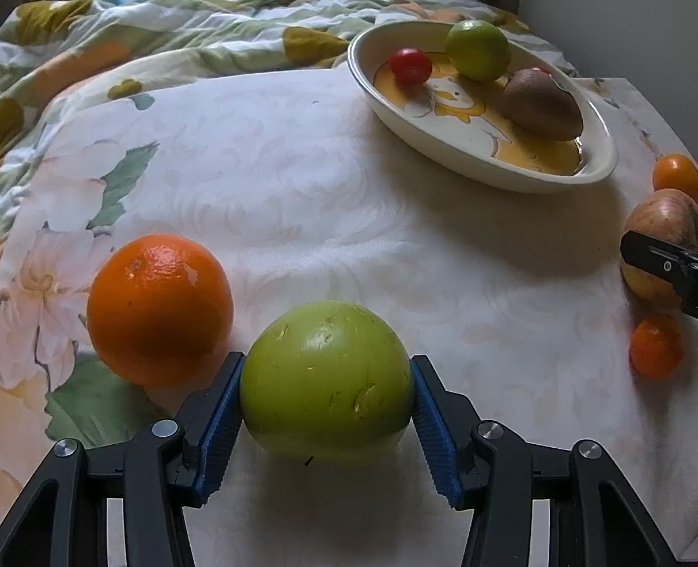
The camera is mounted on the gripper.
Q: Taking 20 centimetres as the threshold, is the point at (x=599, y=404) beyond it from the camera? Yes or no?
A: no
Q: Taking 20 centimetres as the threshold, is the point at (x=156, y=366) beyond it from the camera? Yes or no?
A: no
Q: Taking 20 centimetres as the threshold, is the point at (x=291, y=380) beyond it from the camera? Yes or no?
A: no
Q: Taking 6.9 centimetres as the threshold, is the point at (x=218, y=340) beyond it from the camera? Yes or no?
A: yes
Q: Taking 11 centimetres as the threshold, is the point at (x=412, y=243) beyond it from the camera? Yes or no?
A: yes
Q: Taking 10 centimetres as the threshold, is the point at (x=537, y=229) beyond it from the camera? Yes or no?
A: yes
